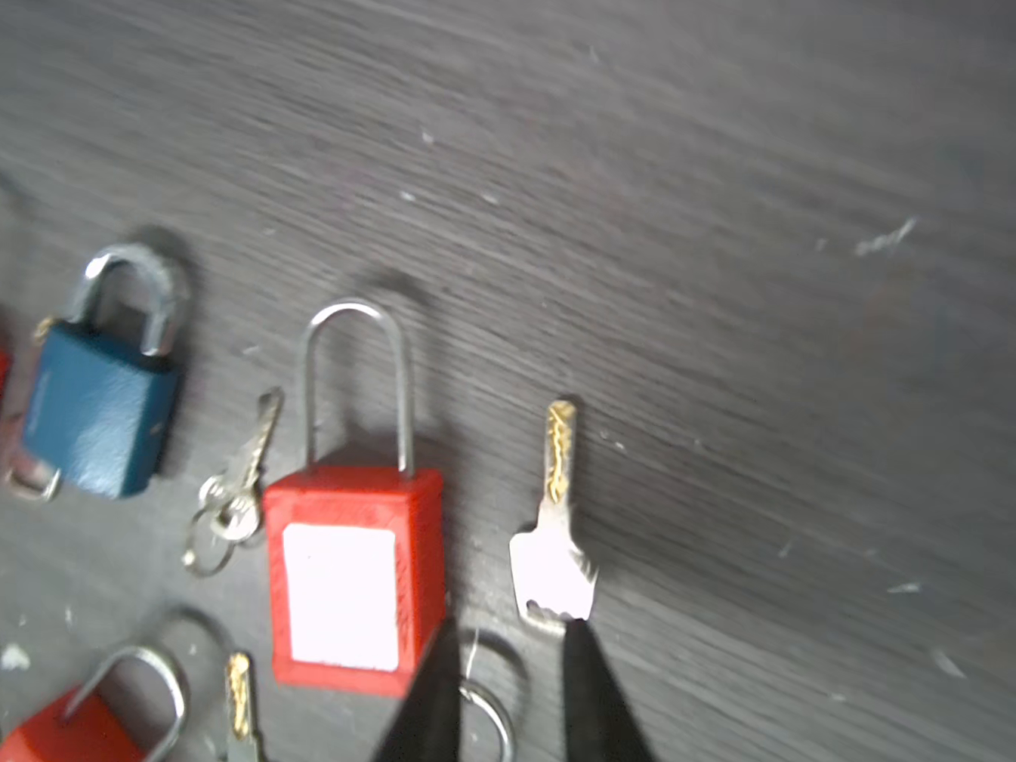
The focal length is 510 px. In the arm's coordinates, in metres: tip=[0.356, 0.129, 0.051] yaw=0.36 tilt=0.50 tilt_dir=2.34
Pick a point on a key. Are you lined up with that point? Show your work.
Key: pixel (556, 575)
Where the gripper would land: (538, 566)
Gap right in the picture ≈ 0.004 m
Gap up in the picture ≈ -0.001 m
Picture right, in the arm's axes = (cos(yaw), sin(yaw)) = (cos(0.36), sin(0.36)) = (0.936, 0.352)
Picture up, in the arm's axes = (-sin(yaw), cos(yaw)) = (-0.352, 0.936)
Move = gap right · picture right + gap up · picture up = 0.004 · (0.936, 0.352) + (-0.001) · (-0.352, 0.936) = (0.004, 0.000) m
Goal = tip + move = (0.356, 0.129) + (0.004, 0.000) = (0.360, 0.129) m
Length of the move = √(0.004² + 0.000²) = 0.004 m
Lined up (within 0.02 m)? 0.004 < 0.02, so yes
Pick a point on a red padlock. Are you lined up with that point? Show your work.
Red padlock: pixel (354, 522)
Where the gripper would land: (538, 566)
Gap right in the picture ≈ -0.040 m
Gap up in the picture ≈ 0.014 m
Picture right, in the arm's axes = (cos(yaw), sin(yaw)) = (cos(0.36), sin(0.36)) = (0.936, 0.352)
Picture up, in the arm's axes = (-sin(yaw), cos(yaw)) = (-0.352, 0.936)
Move = gap right · picture right + gap up · picture up = -0.040 · (0.936, 0.352) + 0.014 · (-0.352, 0.936) = (-0.042, -0.001) m
Goal = tip + move = (0.356, 0.129) + (-0.042, -0.001) = (0.314, 0.128) m
Length of the move = √((-0.042)² + (-0.001)²) = 0.042 m
Lined up (within 0.02 m)? 0.042 ≥ 0.02, so no
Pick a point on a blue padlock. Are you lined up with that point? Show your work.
Blue padlock: pixel (103, 399)
Where the gripper would land: (538, 566)
Gap right in the picture ≈ -0.114 m
Gap up in the picture ≈ 0.038 m
Picture right, in the arm's axes = (cos(yaw), sin(yaw)) = (cos(0.36), sin(0.36)) = (0.936, 0.352)
Picture up, in the arm's axes = (-sin(yaw), cos(yaw)) = (-0.352, 0.936)
Move = gap right · picture right + gap up · picture up = -0.114 · (0.936, 0.352) + 0.038 · (-0.352, 0.936) = (-0.120, -0.005) m
Goal = tip + move = (0.356, 0.129) + (-0.120, -0.005) = (0.236, 0.124) m
Length of the move = √((-0.120)² + (-0.005)²) = 0.120 m
Lined up (within 0.02 m)? 0.120 ≥ 0.02, so no
